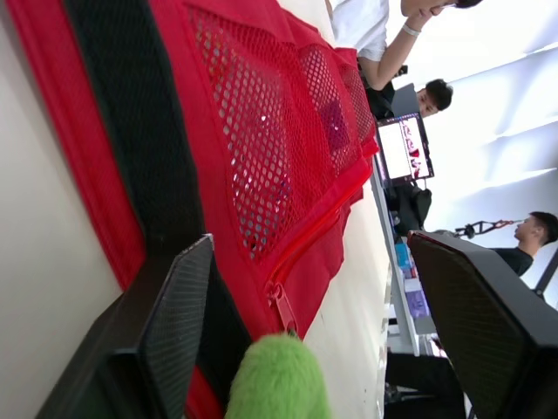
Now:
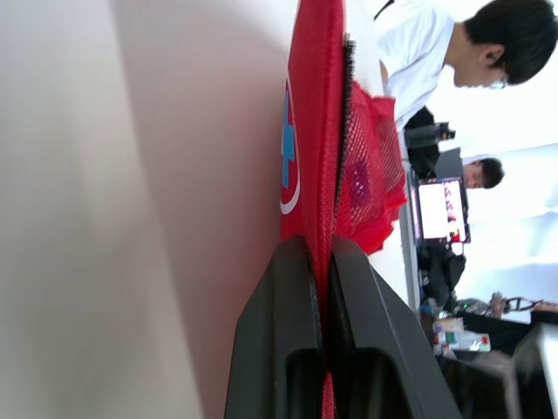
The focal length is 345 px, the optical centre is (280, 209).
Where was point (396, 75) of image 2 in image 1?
[340, 8]
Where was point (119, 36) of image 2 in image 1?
out of view
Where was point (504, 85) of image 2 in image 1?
[452, 6]
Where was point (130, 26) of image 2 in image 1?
out of view
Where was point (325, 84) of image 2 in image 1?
moved
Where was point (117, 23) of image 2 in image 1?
out of view
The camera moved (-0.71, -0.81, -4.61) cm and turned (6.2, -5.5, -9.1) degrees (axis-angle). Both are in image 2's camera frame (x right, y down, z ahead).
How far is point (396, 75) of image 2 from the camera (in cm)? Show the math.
In image 1: (340, 8)
Lens distortion: small
Without the rotation = (340, 8) rotated by (-6.2, 5.5, 9.1) degrees = (398, 65)
Parallax in y = 65 - 75 = -10 px
Pixels from centre = 65 - 209 = -144 px
Depth = (focal length · move down - pixels from centre · move ahead) / parallax = (345 · (-0.81) - (-144) · (-4.61)) / (-10) = (-279.45 - 663.84) / (-10) = -943.29 / (-10) = 94.3 cm
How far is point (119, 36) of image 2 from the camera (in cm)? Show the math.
In image 1: out of view, so can't triangulate
Estimated depth ≈ 10.9 cm
